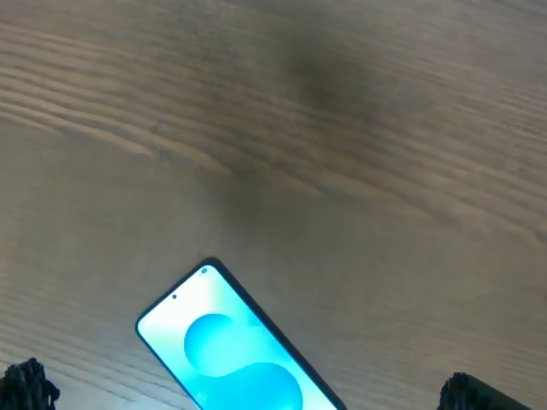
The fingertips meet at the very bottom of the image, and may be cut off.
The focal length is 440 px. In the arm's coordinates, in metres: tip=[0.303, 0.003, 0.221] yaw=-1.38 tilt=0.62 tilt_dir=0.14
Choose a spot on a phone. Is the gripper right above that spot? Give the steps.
Phone: pixel (263, 398)
Spot straight below the gripper: (231, 342)
Error right in the image ≈ 0.023 m
Error up in the image ≈ -0.038 m
Image right, in the arm's axes = (cos(yaw), sin(yaw)) = (cos(-1.38), sin(-1.38)) = (0.190, -0.982)
Image up, in the arm's axes = (-sin(yaw), cos(yaw)) = (0.982, 0.190)
Move = error right * image right + error up * image up = 0.023 * (0.190, -0.982) + (-0.038) * (0.982, 0.190) = (-0.033, -0.030) m
Target = tip + move = (0.303, 0.003) + (-0.033, -0.030) = (0.270, -0.027) m
Distance to move = sqrt((-0.033)^2 + (-0.030)^2) = 0.045 m
Lined up (within 0.02 m)? 0.045 >= 0.02, so no
